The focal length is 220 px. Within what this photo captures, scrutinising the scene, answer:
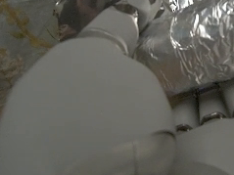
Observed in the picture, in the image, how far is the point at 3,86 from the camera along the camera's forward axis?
50.6cm

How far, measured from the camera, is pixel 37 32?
519 mm

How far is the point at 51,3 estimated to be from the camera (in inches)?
20.63

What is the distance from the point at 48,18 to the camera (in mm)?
525

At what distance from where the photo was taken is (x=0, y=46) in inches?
19.15

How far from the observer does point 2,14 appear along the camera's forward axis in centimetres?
47.6

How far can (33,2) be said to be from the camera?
50.3 cm
